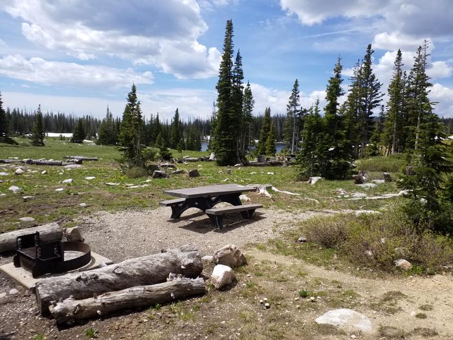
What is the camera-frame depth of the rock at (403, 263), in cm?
660.4
